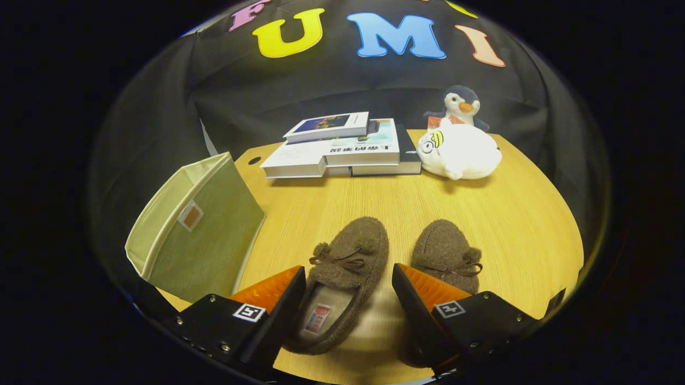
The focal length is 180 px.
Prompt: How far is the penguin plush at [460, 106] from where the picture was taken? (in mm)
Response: 316mm

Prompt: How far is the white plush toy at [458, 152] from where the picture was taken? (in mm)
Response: 284mm

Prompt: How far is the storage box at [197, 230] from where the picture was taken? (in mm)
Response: 177mm

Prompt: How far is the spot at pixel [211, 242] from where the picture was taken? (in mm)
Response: 200mm

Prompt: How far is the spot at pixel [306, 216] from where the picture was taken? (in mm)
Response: 334mm

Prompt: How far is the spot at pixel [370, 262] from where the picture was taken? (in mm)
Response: 169mm

